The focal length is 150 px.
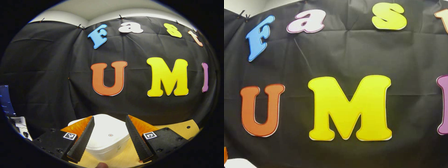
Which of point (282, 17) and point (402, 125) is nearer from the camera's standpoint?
point (402, 125)

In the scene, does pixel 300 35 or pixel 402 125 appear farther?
pixel 300 35

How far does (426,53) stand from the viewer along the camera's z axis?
590mm

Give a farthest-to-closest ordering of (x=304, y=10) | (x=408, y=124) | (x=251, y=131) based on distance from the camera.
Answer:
(x=304, y=10) → (x=251, y=131) → (x=408, y=124)

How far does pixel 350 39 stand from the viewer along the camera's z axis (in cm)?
68.6

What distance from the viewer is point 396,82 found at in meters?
0.574

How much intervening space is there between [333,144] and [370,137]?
163mm

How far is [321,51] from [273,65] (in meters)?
0.269

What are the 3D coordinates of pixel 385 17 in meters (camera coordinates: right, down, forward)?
(0.246, -0.432, 0.696)

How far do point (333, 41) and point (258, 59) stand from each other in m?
0.448

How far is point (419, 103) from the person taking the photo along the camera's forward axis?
0.525 metres

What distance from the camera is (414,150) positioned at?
0.488m

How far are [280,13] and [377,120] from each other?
0.946 m

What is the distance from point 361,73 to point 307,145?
436 millimetres

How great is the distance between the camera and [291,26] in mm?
770

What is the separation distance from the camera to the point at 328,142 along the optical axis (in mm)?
576

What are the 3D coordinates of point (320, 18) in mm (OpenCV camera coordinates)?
(-100, -427, 758)

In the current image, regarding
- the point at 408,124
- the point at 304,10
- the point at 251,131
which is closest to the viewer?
the point at 408,124

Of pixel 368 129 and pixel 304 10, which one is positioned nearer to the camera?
pixel 368 129

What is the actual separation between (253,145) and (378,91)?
73.4 cm

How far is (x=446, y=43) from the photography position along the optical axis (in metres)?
0.584

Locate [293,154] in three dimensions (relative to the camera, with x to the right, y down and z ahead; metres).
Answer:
(-0.217, 0.363, 0.598)

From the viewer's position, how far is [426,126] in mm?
494
